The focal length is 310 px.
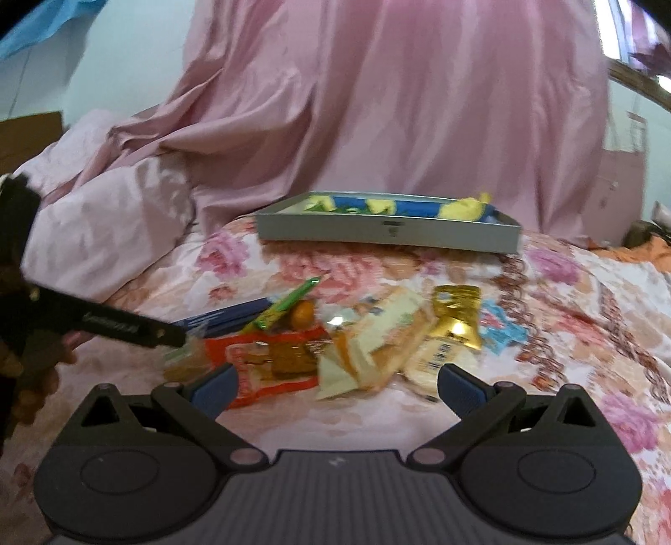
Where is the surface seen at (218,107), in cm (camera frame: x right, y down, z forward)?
(-25.8, -39.8, 54.9)

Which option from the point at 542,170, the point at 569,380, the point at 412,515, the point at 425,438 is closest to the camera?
the point at 412,515

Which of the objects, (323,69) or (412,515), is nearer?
(412,515)

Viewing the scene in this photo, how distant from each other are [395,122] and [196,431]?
0.68 m

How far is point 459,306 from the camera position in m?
0.34

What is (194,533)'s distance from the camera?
33 mm

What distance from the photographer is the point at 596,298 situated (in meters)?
0.31

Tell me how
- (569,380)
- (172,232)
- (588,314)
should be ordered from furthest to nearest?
(172,232), (588,314), (569,380)

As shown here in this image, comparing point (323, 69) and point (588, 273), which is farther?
point (323, 69)

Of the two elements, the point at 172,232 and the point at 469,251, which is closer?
the point at 469,251

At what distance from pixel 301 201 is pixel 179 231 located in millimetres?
233

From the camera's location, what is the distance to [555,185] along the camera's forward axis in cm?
56.5

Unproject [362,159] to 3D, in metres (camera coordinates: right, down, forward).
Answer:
(0.053, -0.286, 0.630)

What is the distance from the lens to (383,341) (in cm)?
23.5

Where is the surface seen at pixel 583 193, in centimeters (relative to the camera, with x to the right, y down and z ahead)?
(60.9, -24.4, 56.3)

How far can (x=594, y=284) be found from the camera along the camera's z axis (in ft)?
1.04

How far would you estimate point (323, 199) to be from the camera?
1.943 ft

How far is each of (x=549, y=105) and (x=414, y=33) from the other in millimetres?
362

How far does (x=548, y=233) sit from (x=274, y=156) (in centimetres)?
64.0

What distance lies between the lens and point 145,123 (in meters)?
0.47

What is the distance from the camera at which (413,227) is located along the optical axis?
34.7 centimetres

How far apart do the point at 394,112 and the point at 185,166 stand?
1.441 feet

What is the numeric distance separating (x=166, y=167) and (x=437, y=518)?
1.851 feet
